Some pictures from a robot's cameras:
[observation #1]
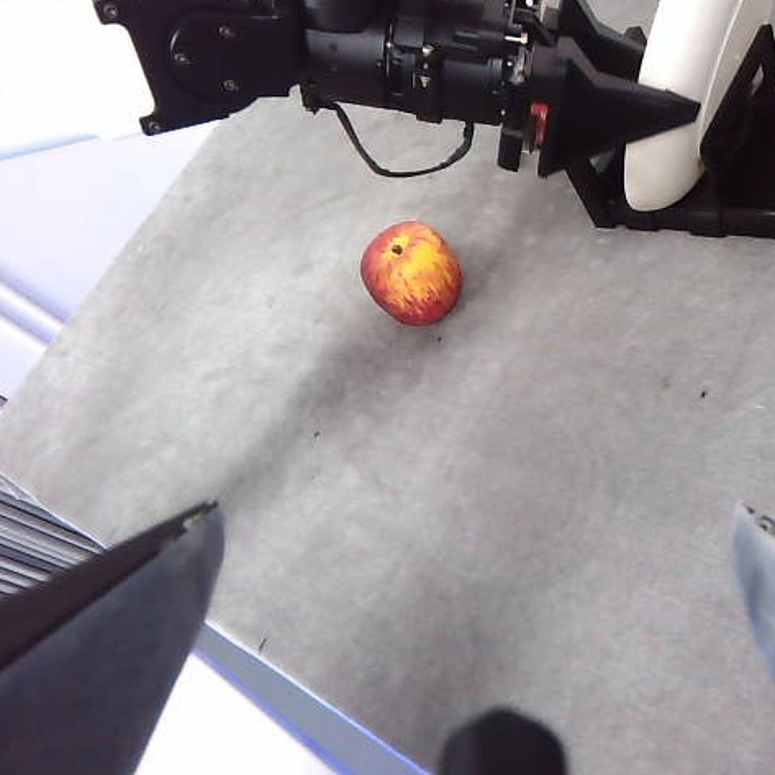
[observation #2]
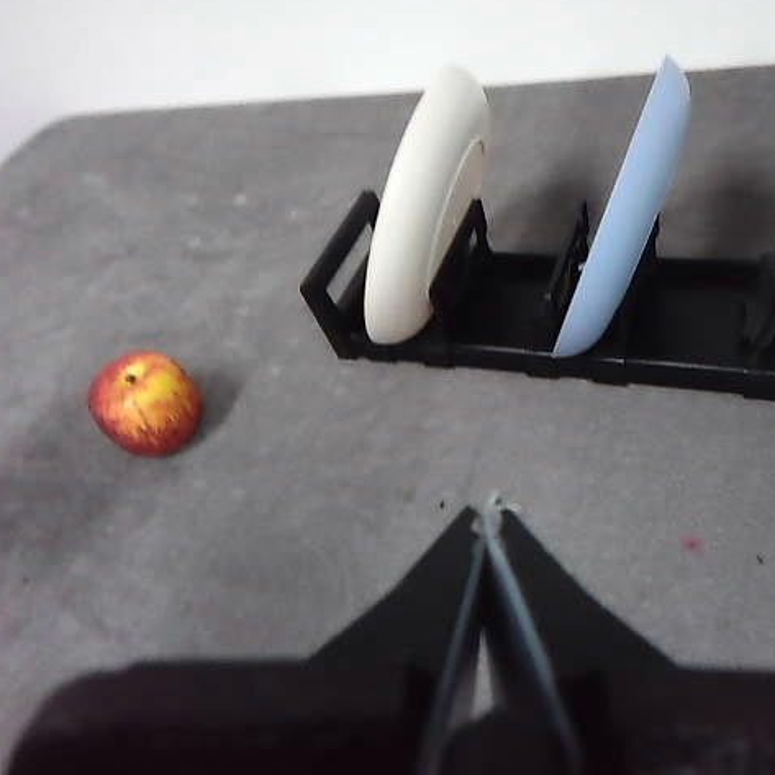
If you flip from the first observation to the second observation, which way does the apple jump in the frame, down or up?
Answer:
down
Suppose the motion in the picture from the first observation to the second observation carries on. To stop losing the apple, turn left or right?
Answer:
left
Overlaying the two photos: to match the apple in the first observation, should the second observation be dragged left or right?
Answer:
right
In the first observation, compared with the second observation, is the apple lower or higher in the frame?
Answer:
higher
